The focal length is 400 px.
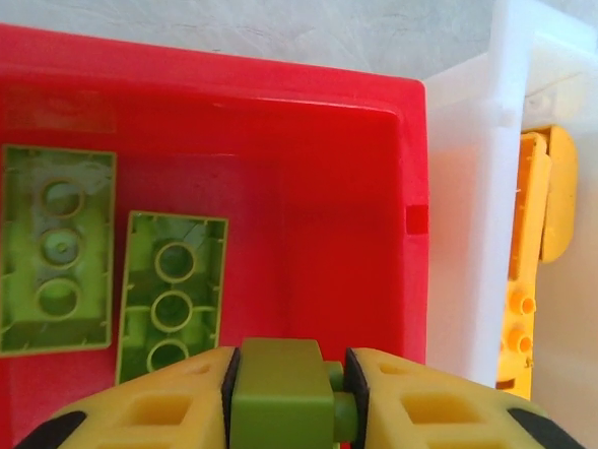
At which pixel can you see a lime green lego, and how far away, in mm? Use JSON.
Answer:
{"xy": [282, 395], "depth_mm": 70}

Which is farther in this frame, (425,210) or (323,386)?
(425,210)

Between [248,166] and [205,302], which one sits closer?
[205,302]

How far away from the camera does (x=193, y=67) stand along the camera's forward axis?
76 mm

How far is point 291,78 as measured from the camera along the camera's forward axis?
0.08 meters

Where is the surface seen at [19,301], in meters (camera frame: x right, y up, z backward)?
(-0.084, -0.023, -0.118)

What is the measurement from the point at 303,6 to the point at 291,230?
9.5 cm

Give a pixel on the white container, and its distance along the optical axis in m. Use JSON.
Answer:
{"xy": [470, 207], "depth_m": 0.112}

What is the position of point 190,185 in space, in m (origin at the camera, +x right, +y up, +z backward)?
(-0.041, 0.015, -0.149)

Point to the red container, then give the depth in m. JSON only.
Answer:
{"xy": [277, 85], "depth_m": 0.083}

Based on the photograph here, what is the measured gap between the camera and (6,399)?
0.13 meters

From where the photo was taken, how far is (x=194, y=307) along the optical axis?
132mm

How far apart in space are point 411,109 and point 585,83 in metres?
0.09

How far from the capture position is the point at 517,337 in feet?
0.56

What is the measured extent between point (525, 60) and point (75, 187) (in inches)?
5.45

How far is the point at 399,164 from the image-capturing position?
9.6cm

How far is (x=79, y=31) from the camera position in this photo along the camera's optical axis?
13.4 centimetres

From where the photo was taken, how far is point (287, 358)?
85 millimetres

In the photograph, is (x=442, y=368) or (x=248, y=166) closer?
(x=442, y=368)

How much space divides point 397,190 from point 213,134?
0.177 ft
